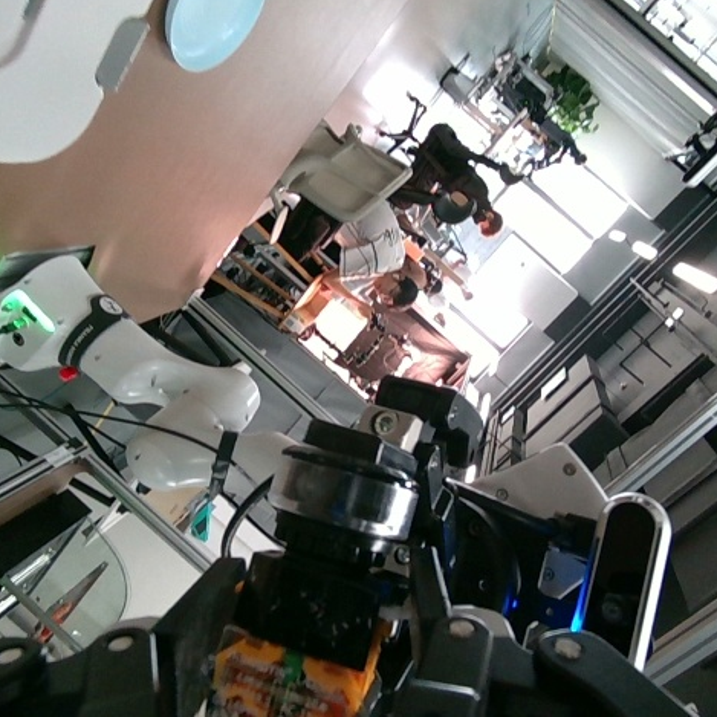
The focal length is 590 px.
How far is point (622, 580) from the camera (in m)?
0.275
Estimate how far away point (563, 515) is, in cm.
36.0
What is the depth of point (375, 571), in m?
0.144
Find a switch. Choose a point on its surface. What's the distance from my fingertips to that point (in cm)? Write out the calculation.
Where the fingertips would meet: pixel (323, 580), depth ≈ 16.4 cm
Switch: pixel (297, 676), depth ≈ 12.7 cm
Forward = object depth - fingertip depth = 12.7 - 16.4 = -3.7 cm
Right of the fingertips ≈ -0.3 cm
Down from the fingertips ≈ 0.6 cm
Total distance = √(forward² + right² + down²) = √((-3.7)² + (-0.3)² + 0.6²) = 3.8 cm
